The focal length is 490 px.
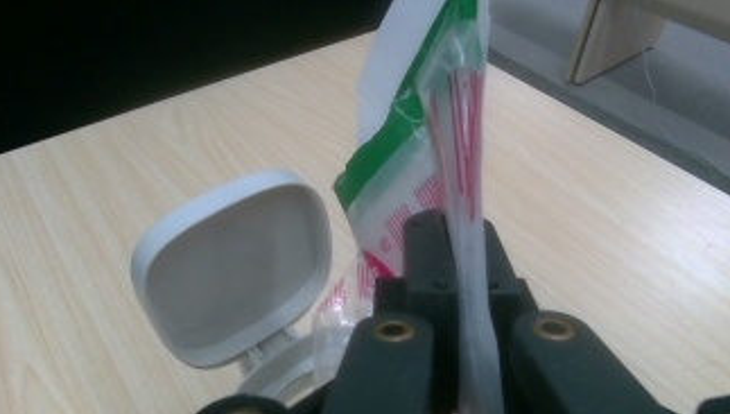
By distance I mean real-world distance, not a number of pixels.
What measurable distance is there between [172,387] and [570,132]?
42.2cm

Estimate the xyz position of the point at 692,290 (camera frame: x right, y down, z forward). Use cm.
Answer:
(24.8, 6.3, 35.3)

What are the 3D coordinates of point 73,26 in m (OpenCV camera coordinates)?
(-0.323, -0.201, 0.570)

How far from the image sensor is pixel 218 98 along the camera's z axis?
0.53 m

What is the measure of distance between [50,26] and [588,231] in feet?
1.94

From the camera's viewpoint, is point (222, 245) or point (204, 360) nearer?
point (222, 245)

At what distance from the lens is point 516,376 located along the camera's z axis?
6.8 cm

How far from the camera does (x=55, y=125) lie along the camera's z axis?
0.61 meters

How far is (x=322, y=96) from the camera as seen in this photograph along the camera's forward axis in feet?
1.74

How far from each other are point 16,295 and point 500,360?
1.256 feet

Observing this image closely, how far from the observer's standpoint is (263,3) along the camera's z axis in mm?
699

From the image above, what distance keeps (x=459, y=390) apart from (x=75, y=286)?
356mm

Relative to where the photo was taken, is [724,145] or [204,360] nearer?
[204,360]

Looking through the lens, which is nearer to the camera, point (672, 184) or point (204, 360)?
point (204, 360)

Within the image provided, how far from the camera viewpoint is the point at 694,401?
0.29 meters

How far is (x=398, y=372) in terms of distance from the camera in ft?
0.20

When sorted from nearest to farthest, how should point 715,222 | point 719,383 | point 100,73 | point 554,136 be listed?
1. point 719,383
2. point 715,222
3. point 554,136
4. point 100,73

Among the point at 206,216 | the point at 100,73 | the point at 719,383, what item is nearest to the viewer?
the point at 206,216

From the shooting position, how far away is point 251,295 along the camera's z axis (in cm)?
19.8

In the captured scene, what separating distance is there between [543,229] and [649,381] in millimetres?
138

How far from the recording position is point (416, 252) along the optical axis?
0.305ft

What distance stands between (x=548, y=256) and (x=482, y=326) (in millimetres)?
325

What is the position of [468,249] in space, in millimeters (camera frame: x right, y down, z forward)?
(19, 8, 87)
